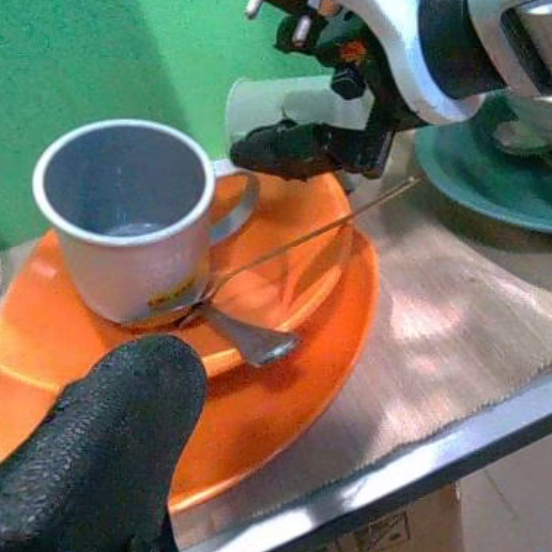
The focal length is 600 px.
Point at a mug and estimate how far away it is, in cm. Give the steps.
Location: (123, 189)
Endpoints: (79, 294), (178, 132)
Size in pixels = sqrt((178 - 79)^2 + (294 - 132)^2) = 190 px
Actual size: about 9.6 cm
Depth = focal length * actual size / size in pixels = 600 * 9.6 / 190 = 30.3 cm
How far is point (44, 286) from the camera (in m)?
0.312
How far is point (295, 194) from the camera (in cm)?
33.1
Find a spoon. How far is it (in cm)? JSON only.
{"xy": [516, 140], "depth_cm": 38.4}
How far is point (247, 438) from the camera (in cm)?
27.0
